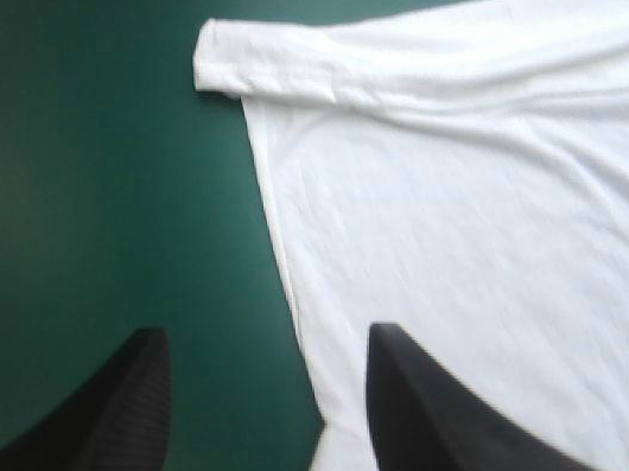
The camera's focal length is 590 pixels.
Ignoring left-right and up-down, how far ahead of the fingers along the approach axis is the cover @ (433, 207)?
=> 0.261 m
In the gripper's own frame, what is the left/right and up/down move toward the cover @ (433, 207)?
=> right: 0.113 m, down: 0.061 m
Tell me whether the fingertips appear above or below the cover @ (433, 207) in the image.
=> below
